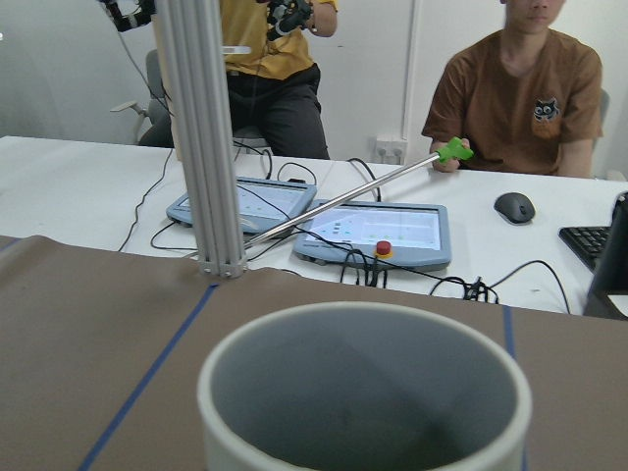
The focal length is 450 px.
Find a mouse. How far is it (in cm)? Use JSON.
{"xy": [515, 206], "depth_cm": 99.4}
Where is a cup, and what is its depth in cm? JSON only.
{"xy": [280, 401], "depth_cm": 15.9}
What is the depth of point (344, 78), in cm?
239.0
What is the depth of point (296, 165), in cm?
129.1
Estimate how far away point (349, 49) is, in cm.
231.2
